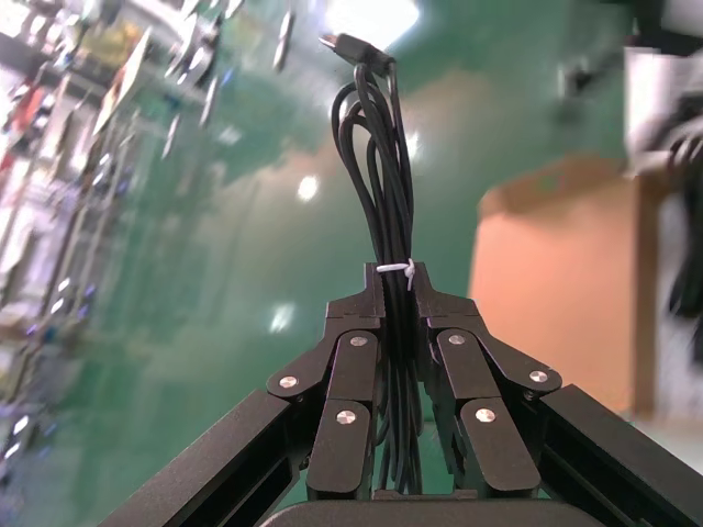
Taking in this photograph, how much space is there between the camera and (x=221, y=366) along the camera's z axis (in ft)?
4.204

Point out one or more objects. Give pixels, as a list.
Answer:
- cable (692, 275)

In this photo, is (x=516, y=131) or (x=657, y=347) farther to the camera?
(x=516, y=131)

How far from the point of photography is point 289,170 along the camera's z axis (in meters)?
1.295

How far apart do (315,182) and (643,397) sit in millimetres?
865

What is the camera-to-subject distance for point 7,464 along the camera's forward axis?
11.724 feet

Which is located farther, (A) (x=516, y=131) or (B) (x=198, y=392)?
(B) (x=198, y=392)

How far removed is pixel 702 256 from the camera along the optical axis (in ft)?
1.329

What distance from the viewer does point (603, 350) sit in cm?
43.7

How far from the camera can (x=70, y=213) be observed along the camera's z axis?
448.5 cm

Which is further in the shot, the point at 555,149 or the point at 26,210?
the point at 26,210

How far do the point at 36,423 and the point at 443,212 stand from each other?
407.6cm

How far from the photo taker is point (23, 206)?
4336mm

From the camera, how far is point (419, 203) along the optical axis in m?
0.798

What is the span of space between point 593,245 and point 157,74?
3947 mm

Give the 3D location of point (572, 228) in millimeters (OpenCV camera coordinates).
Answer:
(236, -37, 503)

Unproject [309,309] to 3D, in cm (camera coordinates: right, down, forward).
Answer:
(-8.7, 9.5, 99.6)

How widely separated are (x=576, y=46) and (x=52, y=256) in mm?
4812
